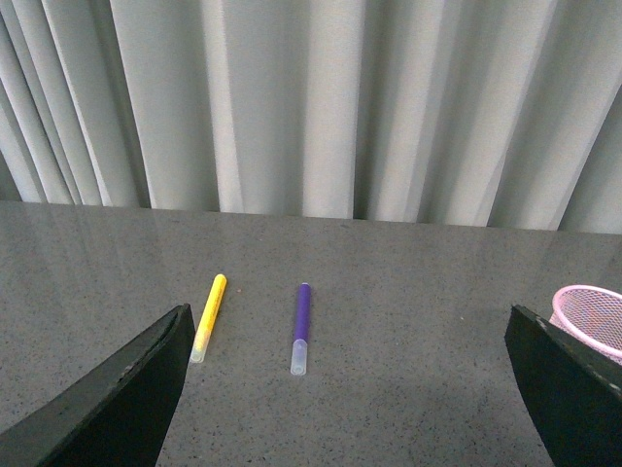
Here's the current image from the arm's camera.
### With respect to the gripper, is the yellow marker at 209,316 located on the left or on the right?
left

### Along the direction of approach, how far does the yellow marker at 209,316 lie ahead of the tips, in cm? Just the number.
25.6

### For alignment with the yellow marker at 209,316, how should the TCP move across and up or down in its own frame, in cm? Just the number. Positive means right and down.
-12.2, 22.3

